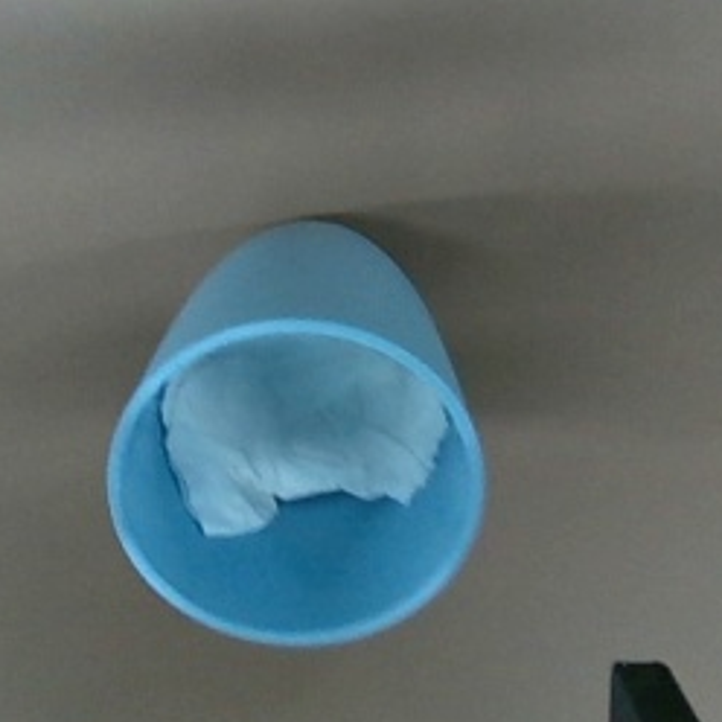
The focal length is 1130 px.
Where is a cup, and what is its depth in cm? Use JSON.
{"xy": [339, 569], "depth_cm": 27.7}
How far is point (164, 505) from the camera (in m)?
0.268
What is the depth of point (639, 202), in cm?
32.5
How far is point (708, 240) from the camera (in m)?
0.330
